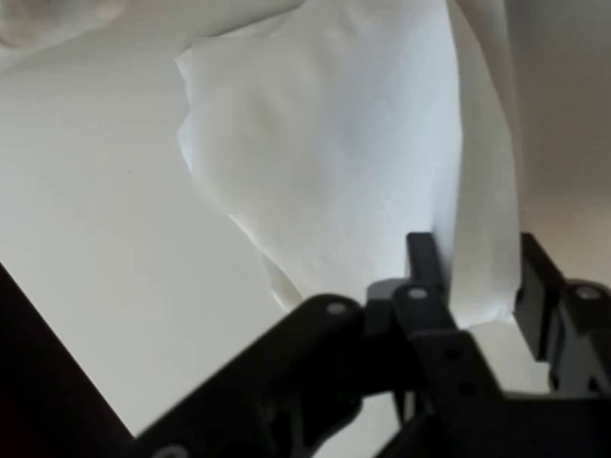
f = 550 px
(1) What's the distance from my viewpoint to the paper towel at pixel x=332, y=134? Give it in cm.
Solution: 20.1 cm
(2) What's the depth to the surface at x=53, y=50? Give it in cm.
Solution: 23.2 cm
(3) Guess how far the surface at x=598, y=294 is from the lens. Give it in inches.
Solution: 4.7 in
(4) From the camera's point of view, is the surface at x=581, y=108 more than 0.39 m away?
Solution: no
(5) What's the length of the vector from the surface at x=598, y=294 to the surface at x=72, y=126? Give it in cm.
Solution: 21.6 cm
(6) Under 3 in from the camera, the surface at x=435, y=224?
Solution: no
